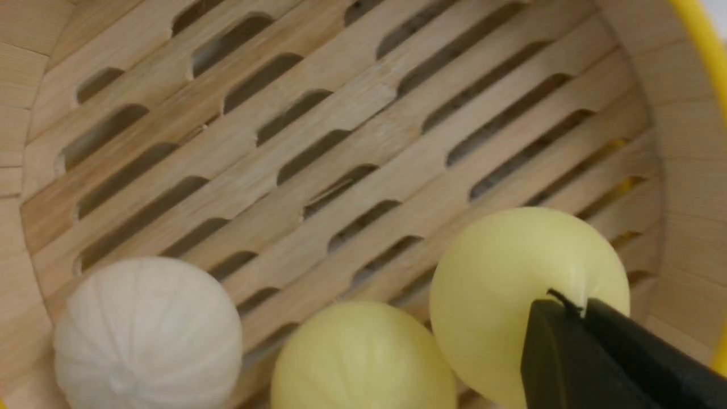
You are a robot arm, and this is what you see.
Relative to the camera, the spot at pixel 324,238 sits at a depth of 17.1cm.
The spot at pixel 334,101 lies at roughly 17.0cm from the camera.
As the crow flies, the spot at pixel 480,164 to the spot at pixel 627,169 is 4.9cm.
The photo places the spot at pixel 199,76 at a depth of 16.8cm.
The depth at the spot at pixel 627,169 is 17.1cm.
